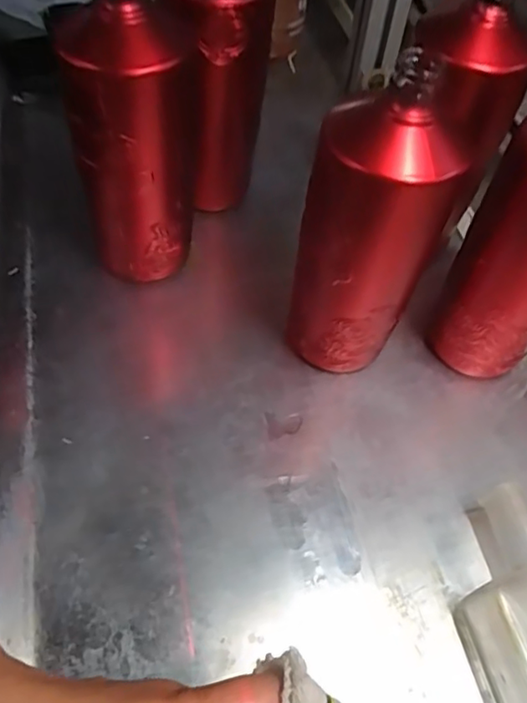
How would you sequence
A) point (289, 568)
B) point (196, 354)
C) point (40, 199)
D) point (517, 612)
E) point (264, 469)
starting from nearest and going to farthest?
point (517, 612) → point (289, 568) → point (264, 469) → point (196, 354) → point (40, 199)

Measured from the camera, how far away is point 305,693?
205 mm

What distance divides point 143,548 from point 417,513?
177 mm

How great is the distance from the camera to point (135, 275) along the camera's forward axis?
0.459 m

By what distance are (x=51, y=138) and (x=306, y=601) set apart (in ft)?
1.593

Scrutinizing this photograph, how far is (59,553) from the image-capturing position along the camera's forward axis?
0.344 metres

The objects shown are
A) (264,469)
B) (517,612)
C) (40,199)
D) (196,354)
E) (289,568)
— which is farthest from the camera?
(40,199)

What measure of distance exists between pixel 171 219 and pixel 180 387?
12.4 cm

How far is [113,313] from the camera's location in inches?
18.06

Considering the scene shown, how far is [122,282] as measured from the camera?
0.467 meters

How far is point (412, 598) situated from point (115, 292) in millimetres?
307

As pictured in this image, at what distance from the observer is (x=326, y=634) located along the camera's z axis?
331 mm

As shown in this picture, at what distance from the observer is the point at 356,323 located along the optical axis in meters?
0.394

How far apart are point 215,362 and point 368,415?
0.119 metres

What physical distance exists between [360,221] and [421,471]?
17.8 centimetres

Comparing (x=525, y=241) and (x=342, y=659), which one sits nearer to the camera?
(x=342, y=659)

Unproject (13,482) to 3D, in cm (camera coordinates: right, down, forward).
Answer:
(-15.5, 8.1, 36.1)

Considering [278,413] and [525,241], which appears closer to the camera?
[525,241]

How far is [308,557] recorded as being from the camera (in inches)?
14.15

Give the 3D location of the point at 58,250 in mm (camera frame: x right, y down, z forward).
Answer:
(-165, -81, 472)

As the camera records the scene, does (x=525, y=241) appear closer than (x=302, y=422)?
Yes

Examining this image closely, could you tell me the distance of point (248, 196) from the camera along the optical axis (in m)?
0.547

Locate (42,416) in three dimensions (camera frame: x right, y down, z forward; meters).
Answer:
(-0.150, 0.044, 0.395)
